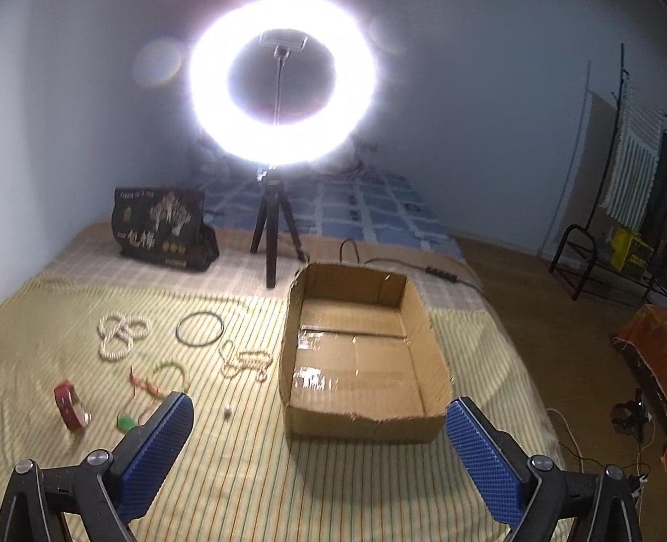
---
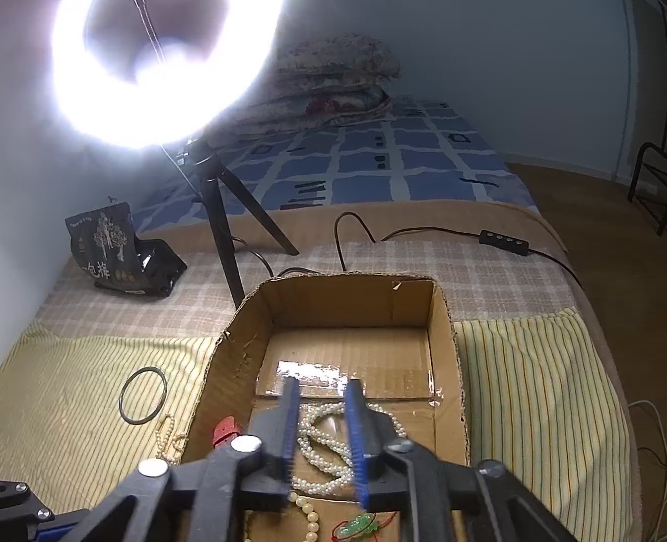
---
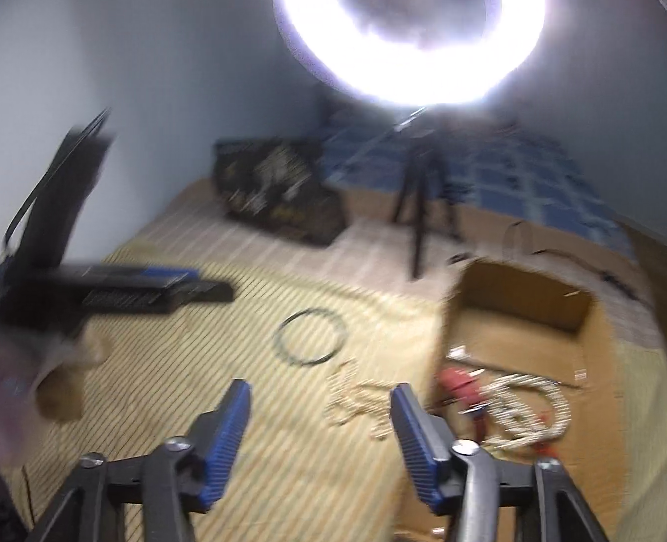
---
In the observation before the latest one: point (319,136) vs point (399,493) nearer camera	point (399,493)
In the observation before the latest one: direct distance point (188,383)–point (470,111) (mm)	1594
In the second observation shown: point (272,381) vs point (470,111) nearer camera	point (272,381)
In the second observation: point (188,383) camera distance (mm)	271
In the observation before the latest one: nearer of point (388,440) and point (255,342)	point (388,440)
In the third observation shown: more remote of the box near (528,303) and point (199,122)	point (199,122)
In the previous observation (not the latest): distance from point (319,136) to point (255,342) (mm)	796
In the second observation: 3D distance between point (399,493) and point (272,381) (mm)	214
